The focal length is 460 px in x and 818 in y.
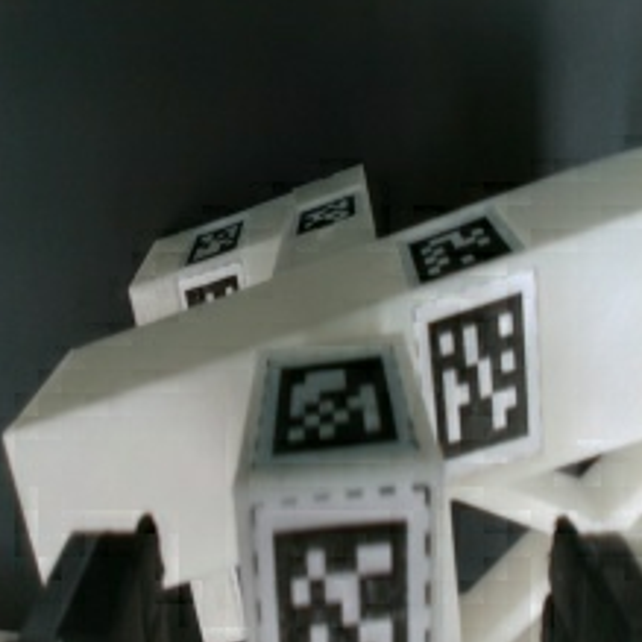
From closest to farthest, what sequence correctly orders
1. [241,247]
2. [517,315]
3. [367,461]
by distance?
[367,461] → [517,315] → [241,247]

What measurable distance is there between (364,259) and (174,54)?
11.1 cm

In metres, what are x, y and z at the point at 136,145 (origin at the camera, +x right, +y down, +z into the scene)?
(-0.077, -0.041, 0.193)

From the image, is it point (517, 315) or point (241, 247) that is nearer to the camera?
point (517, 315)

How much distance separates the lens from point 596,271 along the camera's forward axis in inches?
3.65

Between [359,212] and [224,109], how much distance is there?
0.072 meters

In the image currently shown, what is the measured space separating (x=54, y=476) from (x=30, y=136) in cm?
12.1

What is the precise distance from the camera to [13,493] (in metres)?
0.228

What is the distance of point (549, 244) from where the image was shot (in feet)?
0.301

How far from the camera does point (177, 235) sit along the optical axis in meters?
0.198

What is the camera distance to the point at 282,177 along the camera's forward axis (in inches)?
7.64

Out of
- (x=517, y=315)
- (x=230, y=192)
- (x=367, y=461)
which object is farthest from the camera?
(x=230, y=192)

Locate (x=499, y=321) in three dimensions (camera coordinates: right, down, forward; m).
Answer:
(0.037, 0.000, 0.096)

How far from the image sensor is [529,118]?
0.186 m

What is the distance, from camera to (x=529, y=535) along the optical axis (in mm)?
130

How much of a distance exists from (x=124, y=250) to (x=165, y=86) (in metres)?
0.045

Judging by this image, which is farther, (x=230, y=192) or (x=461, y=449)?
(x=230, y=192)

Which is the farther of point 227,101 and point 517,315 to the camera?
point 227,101

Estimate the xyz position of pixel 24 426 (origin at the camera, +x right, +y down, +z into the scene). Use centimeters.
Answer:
(-6.9, 1.4, 10.8)

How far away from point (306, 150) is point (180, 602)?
14.2 cm

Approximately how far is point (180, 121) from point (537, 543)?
15.6 centimetres

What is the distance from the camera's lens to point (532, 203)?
106 millimetres

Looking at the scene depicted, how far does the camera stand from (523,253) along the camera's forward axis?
0.304 feet
